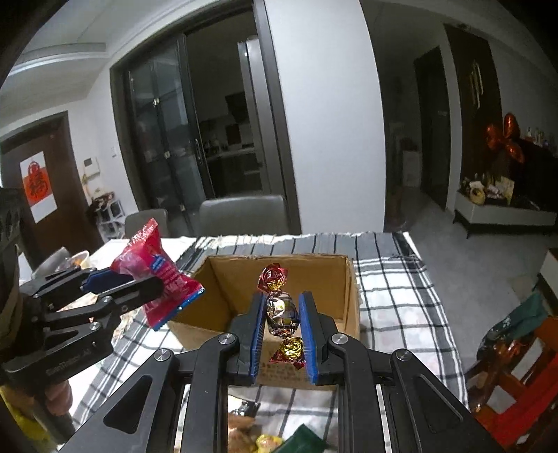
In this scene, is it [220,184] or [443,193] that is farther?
[220,184]

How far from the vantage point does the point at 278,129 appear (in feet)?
3.986

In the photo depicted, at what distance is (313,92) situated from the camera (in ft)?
3.414

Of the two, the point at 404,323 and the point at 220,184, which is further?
the point at 220,184

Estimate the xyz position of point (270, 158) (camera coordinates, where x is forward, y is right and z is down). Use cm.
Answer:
(147.8, -8.2, -59.4)

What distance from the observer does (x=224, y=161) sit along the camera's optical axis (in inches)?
133.11

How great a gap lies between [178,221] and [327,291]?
1.911 metres

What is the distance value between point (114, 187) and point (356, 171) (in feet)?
7.422

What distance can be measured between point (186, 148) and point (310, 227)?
45.77 inches

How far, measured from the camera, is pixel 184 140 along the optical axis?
1.462 m

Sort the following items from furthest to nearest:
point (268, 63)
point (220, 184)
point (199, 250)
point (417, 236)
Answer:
point (220, 184), point (417, 236), point (268, 63), point (199, 250)

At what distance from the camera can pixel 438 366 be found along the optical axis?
9.15 inches

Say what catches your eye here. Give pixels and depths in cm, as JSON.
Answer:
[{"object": "foil candy", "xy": [280, 312], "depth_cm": 11.1}, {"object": "checked cloth", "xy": [390, 289], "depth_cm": 41.2}, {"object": "box", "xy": [334, 278], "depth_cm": 31.8}]

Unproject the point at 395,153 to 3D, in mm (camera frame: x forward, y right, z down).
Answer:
(2891, 1804, -1381)

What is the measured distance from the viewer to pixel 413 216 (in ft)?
6.982

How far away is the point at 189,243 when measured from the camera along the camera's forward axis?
74.1 cm

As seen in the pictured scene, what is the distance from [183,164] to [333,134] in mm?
1199

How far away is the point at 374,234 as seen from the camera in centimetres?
60.9
